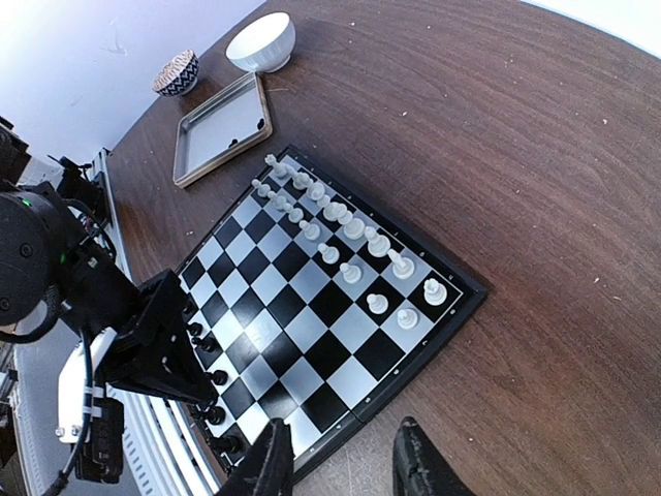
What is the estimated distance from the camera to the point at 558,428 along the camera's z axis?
201 mm

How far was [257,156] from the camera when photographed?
0.45m

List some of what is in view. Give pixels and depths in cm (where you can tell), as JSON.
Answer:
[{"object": "shallow wooden-rimmed tray", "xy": [219, 129], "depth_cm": 51.2}, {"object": "white bowl", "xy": [260, 41]}, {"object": "small patterned bowl", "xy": [178, 72], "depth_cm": 57.8}]

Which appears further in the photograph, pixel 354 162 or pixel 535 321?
pixel 354 162

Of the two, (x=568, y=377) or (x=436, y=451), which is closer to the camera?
(x=436, y=451)

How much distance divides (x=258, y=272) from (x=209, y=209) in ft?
0.50

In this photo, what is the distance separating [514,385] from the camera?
9.00 inches

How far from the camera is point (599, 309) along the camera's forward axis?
0.22 m

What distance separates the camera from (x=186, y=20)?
0.65 metres

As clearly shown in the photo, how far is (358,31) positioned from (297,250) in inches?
14.92

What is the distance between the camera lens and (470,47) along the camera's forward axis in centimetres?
37.9

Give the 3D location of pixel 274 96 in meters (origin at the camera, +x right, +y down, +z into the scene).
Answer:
(-0.093, -0.224, 0.492)

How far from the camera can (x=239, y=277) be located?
355 millimetres

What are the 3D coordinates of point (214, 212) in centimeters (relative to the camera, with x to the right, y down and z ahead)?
(-15.8, -4.3, 43.8)

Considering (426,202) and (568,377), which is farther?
(426,202)

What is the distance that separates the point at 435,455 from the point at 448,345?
0.21 meters

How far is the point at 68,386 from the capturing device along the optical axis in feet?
0.53

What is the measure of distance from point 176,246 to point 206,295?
0.12m
